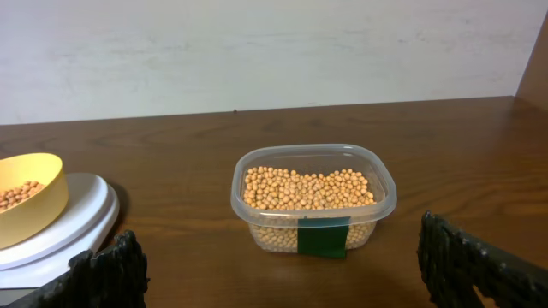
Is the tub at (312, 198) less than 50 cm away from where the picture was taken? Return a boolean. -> true
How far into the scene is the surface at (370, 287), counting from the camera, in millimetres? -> 257 mm
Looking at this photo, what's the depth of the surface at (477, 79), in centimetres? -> 59.4 cm
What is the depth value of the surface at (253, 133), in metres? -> 0.528 m
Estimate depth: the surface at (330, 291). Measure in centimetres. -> 25.5 cm
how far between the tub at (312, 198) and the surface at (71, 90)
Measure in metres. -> 0.581 m
